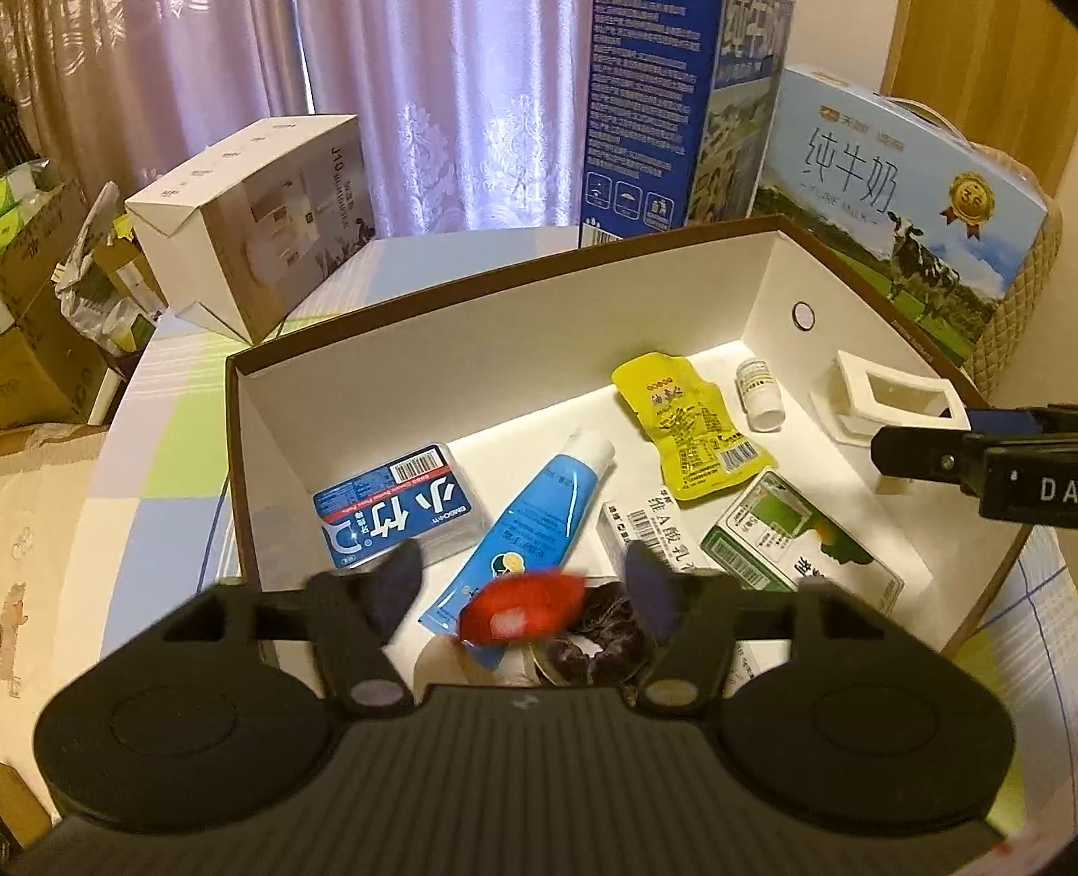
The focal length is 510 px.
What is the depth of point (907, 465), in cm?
16.7
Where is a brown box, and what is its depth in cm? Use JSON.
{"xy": [513, 270], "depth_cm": 22.1}
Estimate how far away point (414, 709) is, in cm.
6.0
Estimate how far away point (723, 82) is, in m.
0.247
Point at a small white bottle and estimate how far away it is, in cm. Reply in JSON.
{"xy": [758, 395], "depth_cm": 30.0}
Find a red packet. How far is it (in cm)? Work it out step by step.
Pixel: (523, 610)
Edge pixels: (459, 614), (583, 602)
Span in the image = √((583 − 459)² + (614 − 602)²) = 125 px
Physical span ≈ 5.5 cm
Depth = focal length × physical span / span in the image = 510 × 5.5 / 125 = 22.4 cm
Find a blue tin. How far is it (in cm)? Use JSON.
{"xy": [398, 506], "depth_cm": 23.9}
